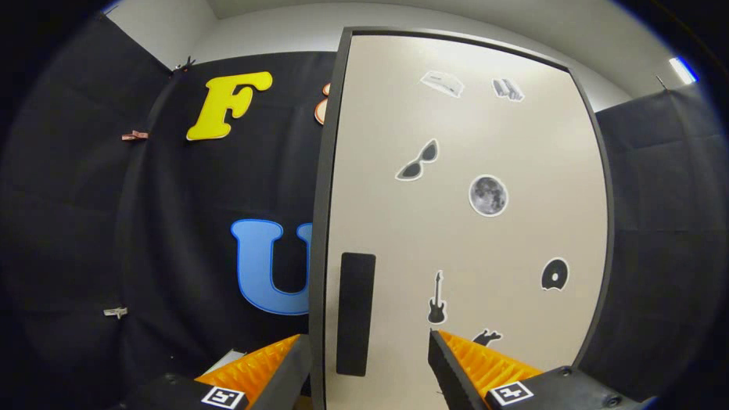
| camera depth of the cabinet door at 465,247 (inches) | 10 |
| nearest pick (point 491,295, point 485,84) | point 491,295 |
| the black handle at 356,314 depth (from camera) (inches) | 9 |
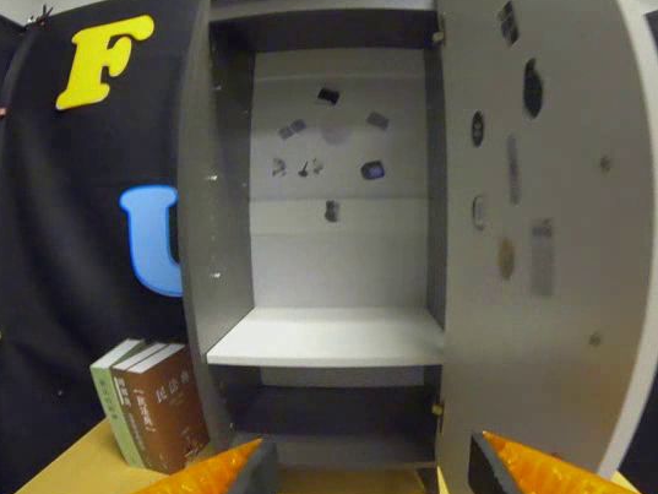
| camera depth of the tall grey cabinet at 330,221 (inches) | 27 |
| nearest pick (point 404,449, point 477,113) | point 477,113 |
| point 245,68 depth (from camera) (inches) | 23 |
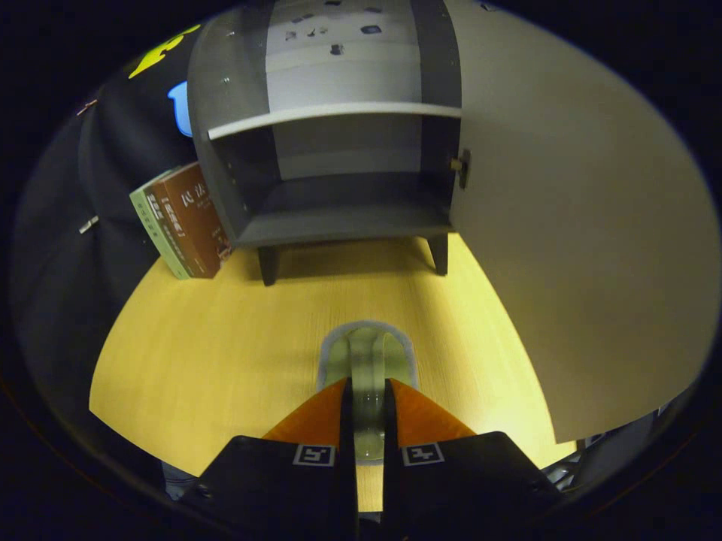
| camera depth of point 537,159 (inches) | 5 |
| nearest pick (point 450,439, point 471,267) | point 450,439 |
| point 365,122 depth (from camera) (inches) | 16 |
